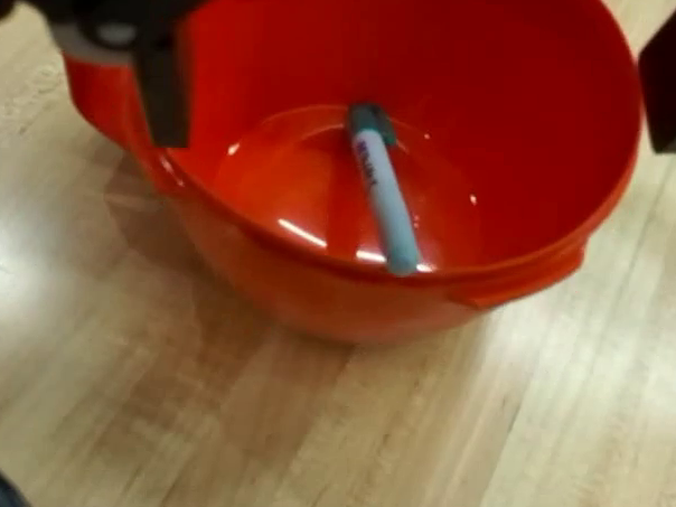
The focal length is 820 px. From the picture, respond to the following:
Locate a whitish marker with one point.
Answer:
(384,182)

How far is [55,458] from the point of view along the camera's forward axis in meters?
0.22

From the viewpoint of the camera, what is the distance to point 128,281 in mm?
245

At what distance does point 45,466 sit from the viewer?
0.709ft

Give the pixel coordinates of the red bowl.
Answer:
(516,76)

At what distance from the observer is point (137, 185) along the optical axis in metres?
0.26

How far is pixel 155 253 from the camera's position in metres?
0.25

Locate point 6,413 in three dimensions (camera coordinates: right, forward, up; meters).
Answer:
(-0.092, 0.221, -0.045)

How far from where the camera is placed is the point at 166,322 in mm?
241

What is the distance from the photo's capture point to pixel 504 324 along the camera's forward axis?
261 mm

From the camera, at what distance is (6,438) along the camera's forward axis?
0.22 metres
